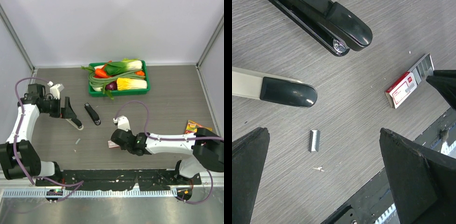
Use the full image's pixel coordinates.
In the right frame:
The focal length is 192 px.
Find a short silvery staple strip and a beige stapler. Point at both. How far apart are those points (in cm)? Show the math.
Short silvery staple strip: pixel (313, 140), depth ≈ 29.8 cm
Beige stapler: pixel (245, 83), depth ≈ 19.6 cm
Gap in the image plane ≈ 9.9 cm
Depth gap = 29.8 - 19.6 = 10.2 cm
Distance = √(gap in the image plane² + depth gap²) = √(9.9² + 10.2²) = 14.2 cm
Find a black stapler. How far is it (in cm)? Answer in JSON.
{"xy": [322, 16], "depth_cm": 21.6}
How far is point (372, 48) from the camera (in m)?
0.33
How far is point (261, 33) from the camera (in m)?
0.24
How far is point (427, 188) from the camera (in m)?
0.08
